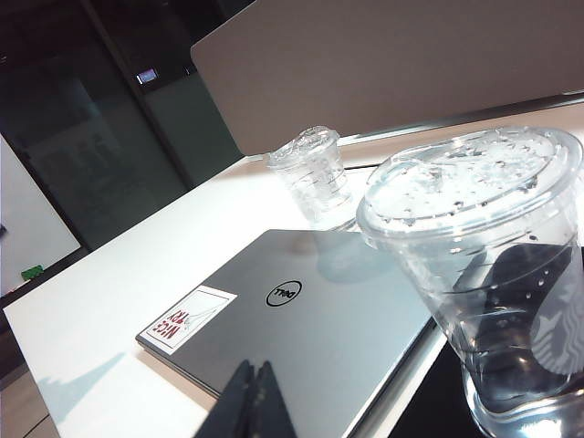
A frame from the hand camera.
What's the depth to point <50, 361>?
I'd say 57.6 centimetres.
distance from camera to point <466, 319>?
Roughly 17.4 centimetres.
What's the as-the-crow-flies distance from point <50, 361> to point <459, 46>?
I get 74.1 centimetres.
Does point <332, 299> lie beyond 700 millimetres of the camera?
No.
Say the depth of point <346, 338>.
Close to 31.9 centimetres.
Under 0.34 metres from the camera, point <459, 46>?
No.
